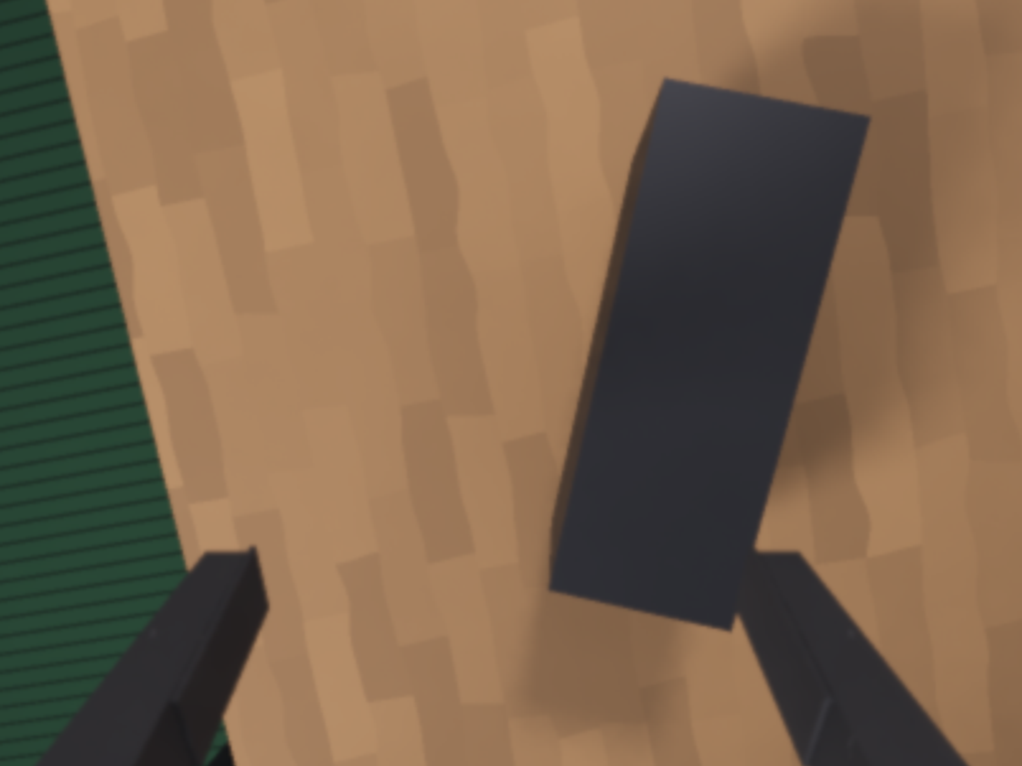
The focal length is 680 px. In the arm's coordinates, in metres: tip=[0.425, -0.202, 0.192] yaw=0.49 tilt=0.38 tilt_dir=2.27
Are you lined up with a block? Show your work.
Block: pixel (700, 347)
Where the gripper would land: (530, 461)
Offset right in the image ~ 0.040 m
Offset up in the image ~ 0.037 m
Image right, in the arm's axes = (cos(yaw), sin(yaw)) = (cos(0.49), sin(0.49)) = (0.882, 0.471)
Image up, in the arm's axes = (-sin(yaw), cos(yaw)) = (-0.471, 0.882)
Move = offset right * image right + offset up * image up = 0.040 * (0.882, 0.471) + 0.037 * (-0.471, 0.882) = (0.018, 0.051) m
Target = tip + move = (0.425, -0.202) + (0.018, 0.051) = (0.443, -0.151) m
Distance to move = sqrt(0.018**2 + 0.051**2) = 0.054 m
Lined up (within 0.02 m)? 0.054 >= 0.02, so no
